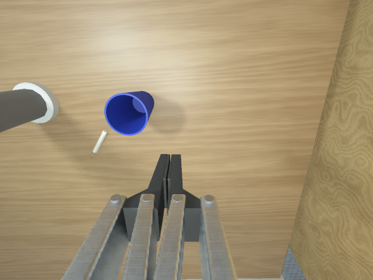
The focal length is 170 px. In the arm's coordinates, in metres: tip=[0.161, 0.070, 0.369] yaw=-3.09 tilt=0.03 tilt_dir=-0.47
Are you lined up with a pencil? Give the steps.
Pencil: pixel (99, 142)
Going straight down, the gripper lands at: (183, 101)
Gap right in the picture ≈ -0.207 m
Gap up in the picture ≈ -0.104 m
Picture right, in the arm's axes = (cos(yaw), sin(yaw)) = (cos(-3.09), sin(-3.09)) = (-0.999, -0.052)
Picture up, in the arm's axes = (-sin(yaw), cos(yaw)) = (0.052, -0.999)
Move = gap right × picture right + gap up × picture up = -0.207 × (-0.999, -0.052) + (-0.104) × (0.052, -0.999) = (0.201, 0.115) m
Goal = tip + move = (0.161, 0.070) + (0.201, 0.115) = (0.362, 0.185) m
Distance to move = √(0.201² + 0.115²) = 0.232 m
Lined up (within 0.02 m)? 0.232 ≥ 0.02, so no
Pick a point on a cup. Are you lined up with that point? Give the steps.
Cup: pixel (129, 112)
Going straight down, the gripper lands at: (183, 101)
Gap right in the picture ≈ -0.114 m
Gap up in the picture ≈ -0.019 m
Picture right, in the arm's axes = (cos(yaw), sin(yaw)) = (cos(-3.09), sin(-3.09)) = (-0.999, -0.052)
Picture up, in the arm's axes = (-sin(yaw), cos(yaw)) = (0.052, -0.999)
Move = gap right × picture right + gap up × picture up = -0.114 × (-0.999, -0.052) + (-0.019) × (0.052, -0.999) = (0.113, 0.025) m
Goal = tip + move = (0.161, 0.070) + (0.113, 0.025) = (0.274, 0.095) m
Distance to move = √(0.113² + 0.025²) = 0.116 m
Lined up (within 0.02 m)? 0.116 ≥ 0.02, so no
